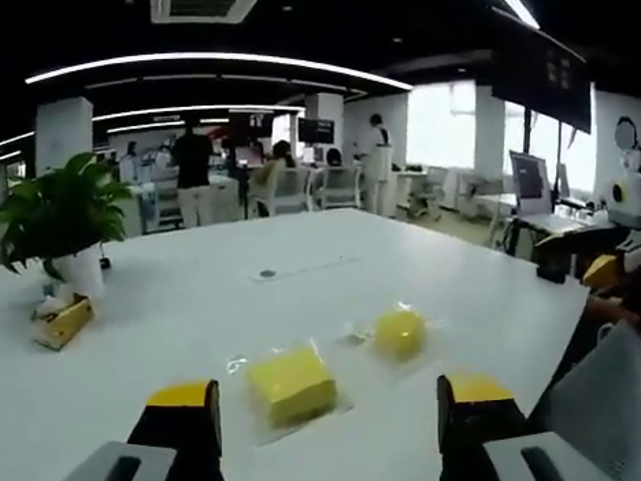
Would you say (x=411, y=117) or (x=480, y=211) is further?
(x=411, y=117)

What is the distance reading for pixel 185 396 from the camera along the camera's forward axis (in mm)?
82

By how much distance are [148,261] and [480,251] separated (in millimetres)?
1033

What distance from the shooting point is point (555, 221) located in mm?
833

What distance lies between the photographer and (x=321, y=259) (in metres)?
0.78

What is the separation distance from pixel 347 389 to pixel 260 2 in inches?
133.07

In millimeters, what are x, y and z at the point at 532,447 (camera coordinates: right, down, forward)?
(53, 52, 43)

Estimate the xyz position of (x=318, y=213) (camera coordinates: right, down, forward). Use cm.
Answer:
(-1.0, -13.0, 137.9)

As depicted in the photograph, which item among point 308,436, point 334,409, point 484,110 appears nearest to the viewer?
point 308,436

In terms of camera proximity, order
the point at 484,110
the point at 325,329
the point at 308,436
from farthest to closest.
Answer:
the point at 484,110 → the point at 325,329 → the point at 308,436

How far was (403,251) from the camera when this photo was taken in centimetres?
85.2

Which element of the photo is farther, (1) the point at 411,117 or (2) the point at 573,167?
(1) the point at 411,117

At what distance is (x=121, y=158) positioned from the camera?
4.46m

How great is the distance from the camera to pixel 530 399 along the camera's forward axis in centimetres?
26.7

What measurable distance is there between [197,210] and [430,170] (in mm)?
3831

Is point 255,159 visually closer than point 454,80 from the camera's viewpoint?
Yes

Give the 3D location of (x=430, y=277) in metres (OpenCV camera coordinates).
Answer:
(0.265, 0.088, 0.661)

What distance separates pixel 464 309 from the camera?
0.51 m

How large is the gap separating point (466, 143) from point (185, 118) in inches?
179.27

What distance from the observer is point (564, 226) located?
768mm

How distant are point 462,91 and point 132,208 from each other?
5.57 m

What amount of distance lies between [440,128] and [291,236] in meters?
5.14

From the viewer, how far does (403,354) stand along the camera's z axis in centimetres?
39.7
